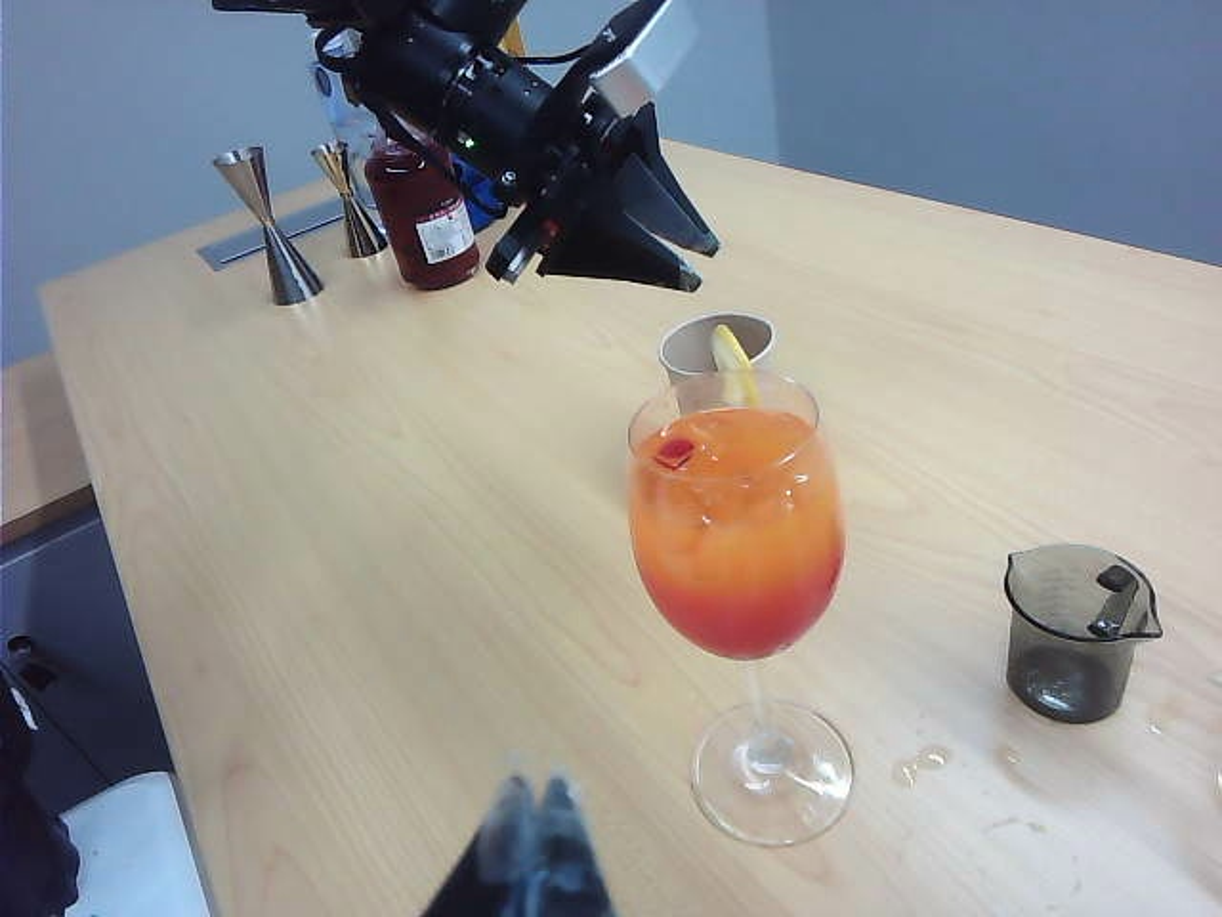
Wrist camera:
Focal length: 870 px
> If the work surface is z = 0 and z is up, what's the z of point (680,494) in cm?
18.9 cm.
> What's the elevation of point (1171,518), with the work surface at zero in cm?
0.0 cm.
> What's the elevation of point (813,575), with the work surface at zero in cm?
15.4 cm.
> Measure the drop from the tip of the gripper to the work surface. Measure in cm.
28.2 cm.
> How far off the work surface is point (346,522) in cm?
0.0 cm.
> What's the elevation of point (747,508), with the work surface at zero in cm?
18.6 cm.
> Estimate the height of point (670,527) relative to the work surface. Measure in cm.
17.7 cm.
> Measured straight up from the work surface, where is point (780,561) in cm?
16.6 cm.
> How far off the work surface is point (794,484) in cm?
18.7 cm.
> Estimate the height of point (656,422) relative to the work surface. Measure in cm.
18.9 cm.
